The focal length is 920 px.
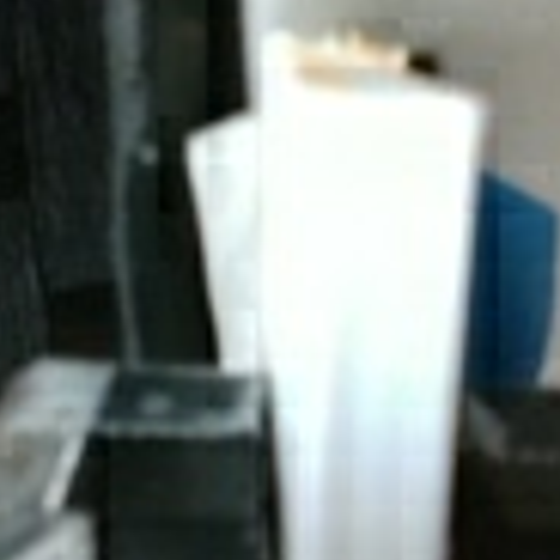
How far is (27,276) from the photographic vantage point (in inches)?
10.38

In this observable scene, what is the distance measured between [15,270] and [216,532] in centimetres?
21.3

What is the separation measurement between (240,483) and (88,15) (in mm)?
196

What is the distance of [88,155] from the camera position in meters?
0.25

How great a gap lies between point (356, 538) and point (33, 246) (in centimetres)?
21.3

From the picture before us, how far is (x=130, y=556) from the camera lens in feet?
0.20

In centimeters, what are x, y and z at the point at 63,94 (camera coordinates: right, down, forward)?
(-5.5, -4.8, 24.3)

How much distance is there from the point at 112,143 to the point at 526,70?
11.1 centimetres

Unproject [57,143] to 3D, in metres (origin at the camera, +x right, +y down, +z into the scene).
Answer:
(-0.059, -0.036, 0.248)

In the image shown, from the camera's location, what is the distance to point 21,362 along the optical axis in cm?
27.5

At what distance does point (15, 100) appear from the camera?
239mm

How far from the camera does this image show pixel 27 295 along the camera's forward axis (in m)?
0.27

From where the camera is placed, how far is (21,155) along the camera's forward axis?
0.25 metres

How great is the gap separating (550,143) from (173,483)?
22.0 cm

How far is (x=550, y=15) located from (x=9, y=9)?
138 mm

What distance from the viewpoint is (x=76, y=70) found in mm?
241

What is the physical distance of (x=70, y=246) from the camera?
0.866ft

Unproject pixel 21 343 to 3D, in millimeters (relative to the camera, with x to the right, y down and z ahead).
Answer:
(-75, 19, 273)
